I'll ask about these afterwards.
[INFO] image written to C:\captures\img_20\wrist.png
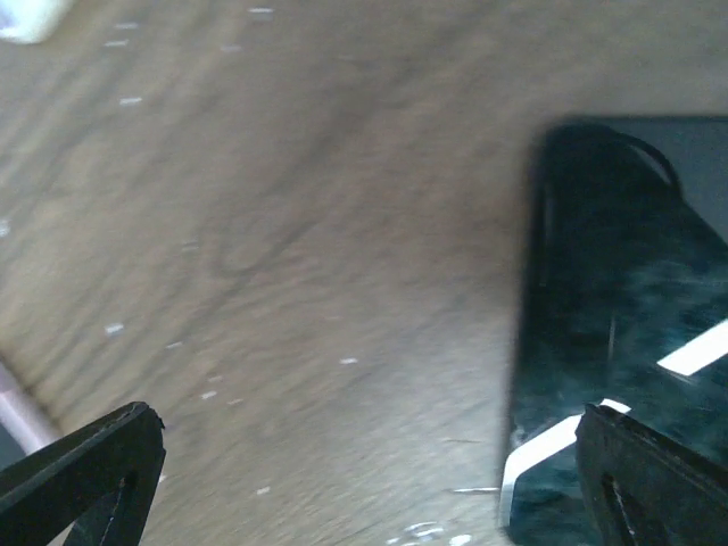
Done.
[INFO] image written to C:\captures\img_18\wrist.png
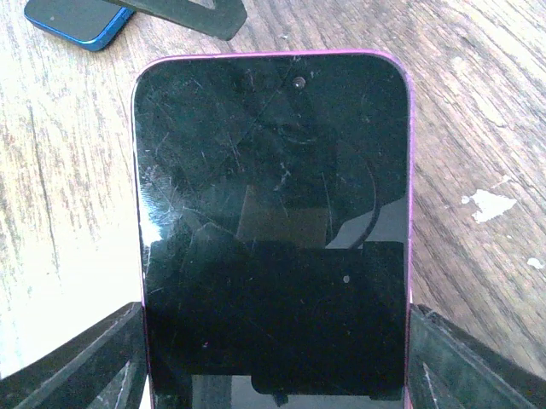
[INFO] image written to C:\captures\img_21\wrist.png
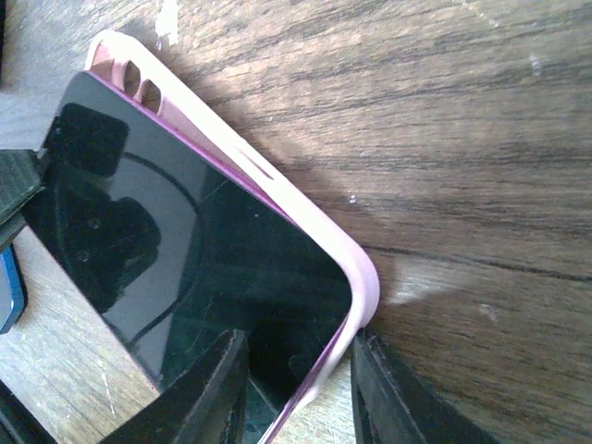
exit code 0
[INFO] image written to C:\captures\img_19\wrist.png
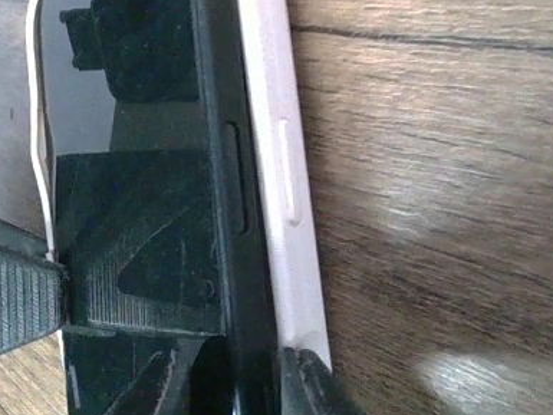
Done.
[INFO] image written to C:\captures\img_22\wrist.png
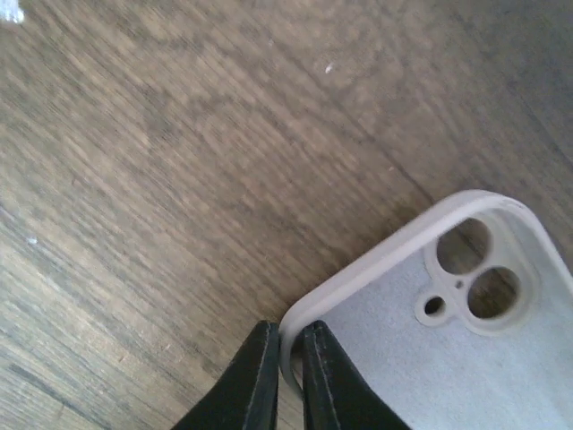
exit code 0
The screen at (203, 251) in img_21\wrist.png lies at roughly 10.6 centimeters from the camera.
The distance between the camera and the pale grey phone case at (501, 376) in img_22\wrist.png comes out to 11.4 centimeters.
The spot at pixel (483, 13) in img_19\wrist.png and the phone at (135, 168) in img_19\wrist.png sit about 6.6 centimeters from each other.
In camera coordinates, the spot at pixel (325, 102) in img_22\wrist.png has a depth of 9.6 centimeters.
